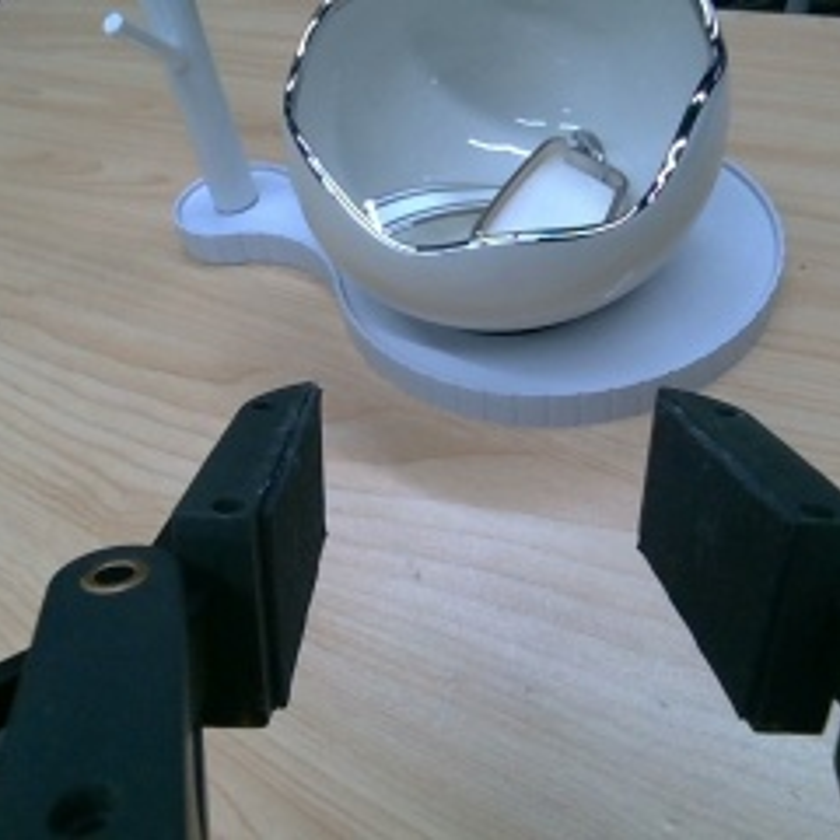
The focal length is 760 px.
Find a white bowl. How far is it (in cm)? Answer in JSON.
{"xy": [442, 85], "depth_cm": 28.4}
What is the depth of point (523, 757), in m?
0.186
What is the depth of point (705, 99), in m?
0.202
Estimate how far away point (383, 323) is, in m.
0.276
